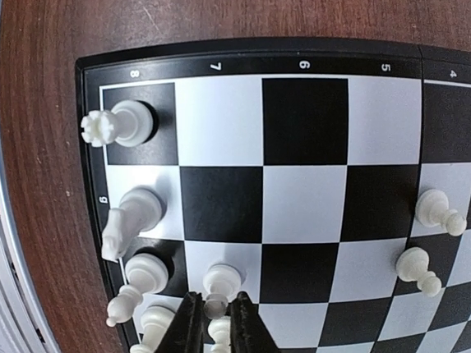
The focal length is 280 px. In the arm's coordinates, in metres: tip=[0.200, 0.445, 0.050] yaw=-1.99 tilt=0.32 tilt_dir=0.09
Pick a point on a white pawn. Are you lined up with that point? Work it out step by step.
White pawn: at (413, 262)
Going straight down, the gripper lands at: (216, 303)
Offset right in the image: about 0.080 m
Offset up in the image: about 0.009 m
Image right, in the arm's axes = (cos(yaw), sin(yaw)) = (cos(-1.99), sin(-1.99)) = (-0.407, -0.913)
Image up, in the arm's axes = (-sin(yaw), cos(yaw)) = (0.913, -0.407)
Move = offset right * image right + offset up * image up = 0.080 * (-0.407, -0.913) + 0.009 * (0.913, -0.407) = (-0.024, -0.077) m
Target = tip + move = (0.200, 0.445) + (-0.024, -0.077) = (0.176, 0.368) m
Distance to move = sqrt((-0.024)^2 + (-0.077)^2) = 0.081 m
Lined up (within 0.02 m)? 0.081 >= 0.02, so no
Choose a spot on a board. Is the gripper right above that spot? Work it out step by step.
Board: at (291, 158)
Going straight down, the gripper lands at: (216, 303)
Offset right in the image: about 0.025 m
Offset up in the image: about 0.052 m
Image right, in the arm's axes = (cos(yaw), sin(yaw)) = (cos(-1.99), sin(-1.99)) = (-0.407, -0.913)
Image up, in the arm's axes = (-sin(yaw), cos(yaw)) = (0.913, -0.407)
Move = offset right * image right + offset up * image up = 0.025 * (-0.407, -0.913) + 0.052 * (0.913, -0.407) = (0.037, -0.044) m
Target = tip + move = (0.200, 0.445) + (0.037, -0.044) = (0.237, 0.401) m
Distance to move = sqrt(0.037^2 + (-0.044)^2) = 0.057 m
Lined up (within 0.02 m)? 0.057 >= 0.02, so no
